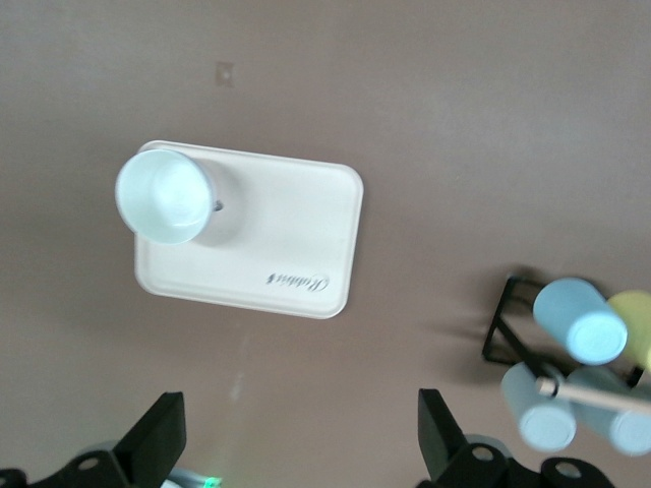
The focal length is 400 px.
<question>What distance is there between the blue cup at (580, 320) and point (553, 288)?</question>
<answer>6.7 cm.</answer>
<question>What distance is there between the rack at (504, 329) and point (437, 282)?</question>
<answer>10.6 cm.</answer>
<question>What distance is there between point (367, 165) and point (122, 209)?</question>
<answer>31.7 cm.</answer>
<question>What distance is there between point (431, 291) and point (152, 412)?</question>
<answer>48.1 cm.</answer>
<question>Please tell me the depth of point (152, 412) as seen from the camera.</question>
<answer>13.2 cm.</answer>
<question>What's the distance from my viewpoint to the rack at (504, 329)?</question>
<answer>52.6 cm.</answer>
